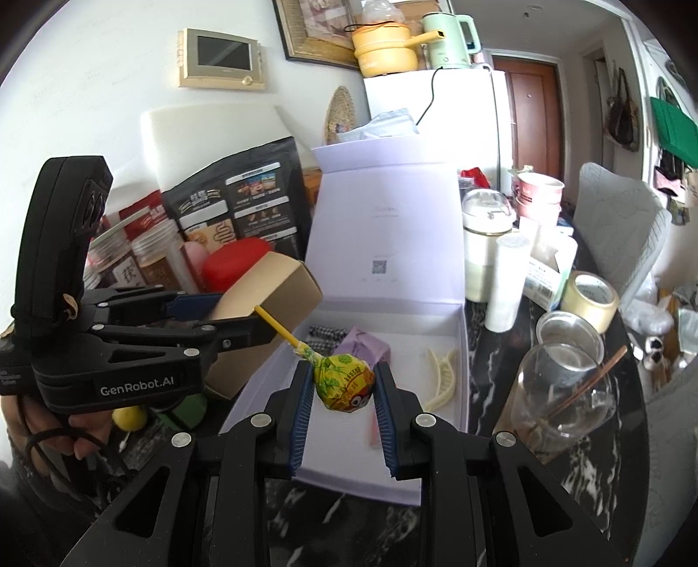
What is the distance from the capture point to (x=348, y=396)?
0.105 m

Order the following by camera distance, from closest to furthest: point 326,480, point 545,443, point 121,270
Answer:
point 545,443 < point 326,480 < point 121,270

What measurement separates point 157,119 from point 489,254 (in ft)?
1.913

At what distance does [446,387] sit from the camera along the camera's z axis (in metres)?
0.258

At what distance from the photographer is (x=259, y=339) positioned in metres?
0.154

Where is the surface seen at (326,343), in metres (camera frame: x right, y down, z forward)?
(-0.021, 0.058, 0.344)

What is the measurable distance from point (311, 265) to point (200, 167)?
0.962 ft

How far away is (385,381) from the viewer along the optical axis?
0.333ft

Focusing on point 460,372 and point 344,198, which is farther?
point 344,198

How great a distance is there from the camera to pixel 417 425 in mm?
75

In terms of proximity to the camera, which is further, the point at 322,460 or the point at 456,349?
the point at 456,349

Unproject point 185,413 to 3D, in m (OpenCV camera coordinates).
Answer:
(-0.194, 0.141, 0.268)

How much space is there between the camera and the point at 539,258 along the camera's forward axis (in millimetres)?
336

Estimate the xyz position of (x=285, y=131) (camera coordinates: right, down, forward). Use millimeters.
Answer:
(-140, -411, 559)

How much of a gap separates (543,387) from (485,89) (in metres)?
0.908

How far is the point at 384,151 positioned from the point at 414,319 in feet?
0.832

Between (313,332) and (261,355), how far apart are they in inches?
8.23

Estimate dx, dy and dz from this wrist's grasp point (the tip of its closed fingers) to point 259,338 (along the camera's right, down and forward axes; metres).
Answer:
(-0.051, -0.013, 0.025)

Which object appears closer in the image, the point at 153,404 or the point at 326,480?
the point at 326,480

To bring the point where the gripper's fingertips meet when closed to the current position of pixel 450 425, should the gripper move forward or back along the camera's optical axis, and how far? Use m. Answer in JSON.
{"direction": "back", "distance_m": 0.056}

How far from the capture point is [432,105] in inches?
27.10

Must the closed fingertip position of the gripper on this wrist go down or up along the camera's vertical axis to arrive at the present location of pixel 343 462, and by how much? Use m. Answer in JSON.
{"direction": "down", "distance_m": 0.126}

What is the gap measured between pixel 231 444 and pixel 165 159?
0.487 m

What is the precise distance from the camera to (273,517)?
19.0cm

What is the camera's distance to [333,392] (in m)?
0.106

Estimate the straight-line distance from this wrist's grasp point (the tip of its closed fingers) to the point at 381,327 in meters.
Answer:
0.240

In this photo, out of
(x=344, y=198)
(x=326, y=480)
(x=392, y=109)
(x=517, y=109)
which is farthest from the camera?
(x=517, y=109)
